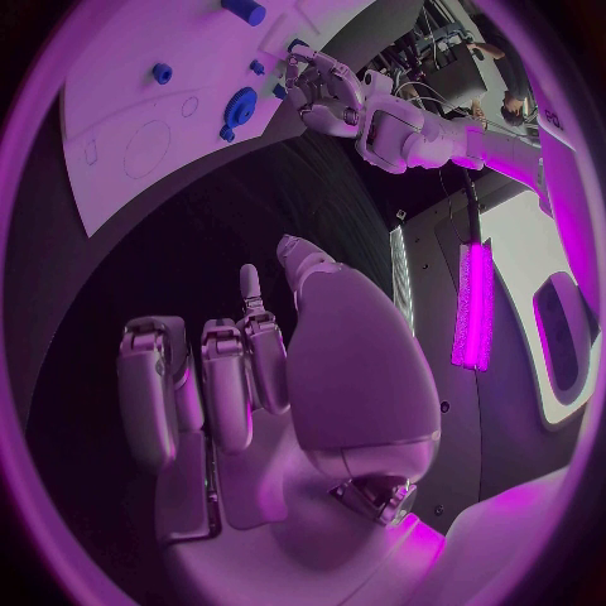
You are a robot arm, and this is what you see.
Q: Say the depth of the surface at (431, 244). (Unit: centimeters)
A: 183.5 centimeters.
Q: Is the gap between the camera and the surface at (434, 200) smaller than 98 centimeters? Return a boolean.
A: False
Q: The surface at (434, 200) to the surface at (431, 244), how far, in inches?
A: 29.8 inches.
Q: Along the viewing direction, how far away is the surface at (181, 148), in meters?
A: 0.169 meters.
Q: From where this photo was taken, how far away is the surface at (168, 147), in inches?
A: 5.8 inches.
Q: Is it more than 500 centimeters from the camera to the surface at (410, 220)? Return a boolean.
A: False
